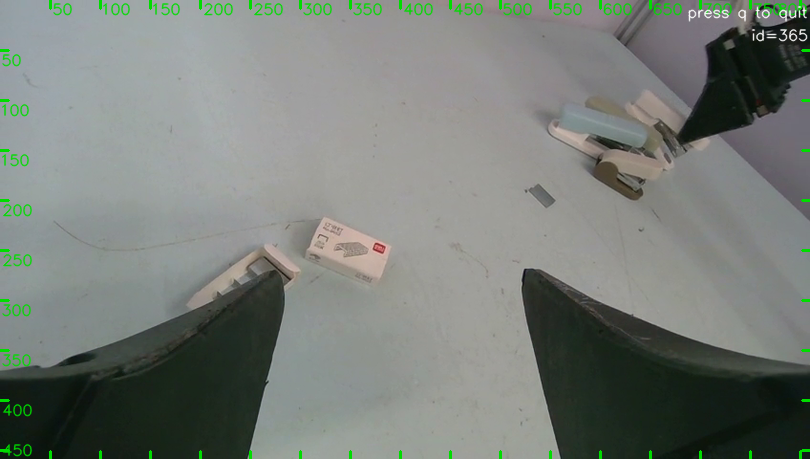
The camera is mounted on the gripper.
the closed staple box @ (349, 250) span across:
3.2 cm
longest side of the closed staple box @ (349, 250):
5.4 cm
